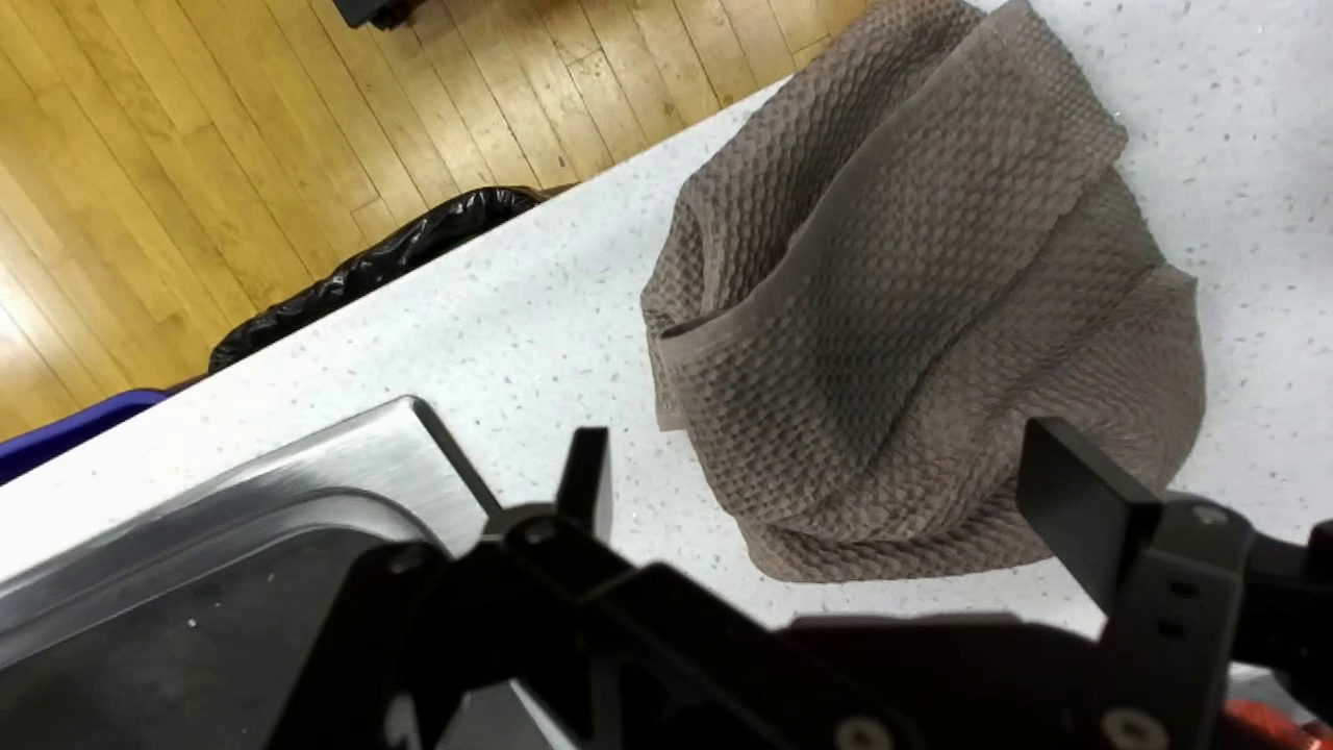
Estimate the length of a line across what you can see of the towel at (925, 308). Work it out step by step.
Actual size ~ 16.5 cm
Opposite edges: (700, 461), (1119, 178)
Size in the image = sqrt((1119 - 700)**2 + (461 - 178)**2) = 506 px
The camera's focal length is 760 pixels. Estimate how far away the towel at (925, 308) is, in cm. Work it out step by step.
Depth = focal length * actual size / size in the image = 760 * 16.5 / 506 = 24.8 cm
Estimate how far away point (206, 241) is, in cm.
130.8
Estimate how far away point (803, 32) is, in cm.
100.0
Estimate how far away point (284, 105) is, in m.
1.209
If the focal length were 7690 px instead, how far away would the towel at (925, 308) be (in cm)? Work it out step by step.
Depth = focal length * actual size / size in the image = 7690 * 16.5 / 506 = 250.8 cm
